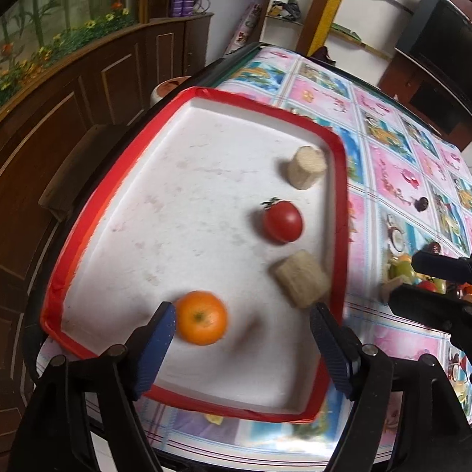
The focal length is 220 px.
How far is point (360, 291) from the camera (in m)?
0.183
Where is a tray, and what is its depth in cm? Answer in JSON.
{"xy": [108, 203], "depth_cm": 15.9}
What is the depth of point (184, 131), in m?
0.221
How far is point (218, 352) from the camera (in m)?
0.141
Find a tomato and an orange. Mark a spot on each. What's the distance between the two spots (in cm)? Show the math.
Tomato: at (282, 220), depth ~ 16.5 cm
Orange: at (201, 317), depth ~ 12.0 cm
Offset across the image ~ 7.9 cm
Depth offset = 16.5 - 12.0 = 4.5 cm
Total distance = sqrt(offset across the image**2 + depth offset**2) = sqrt(7.9**2 + 4.5**2) = 9.1 cm
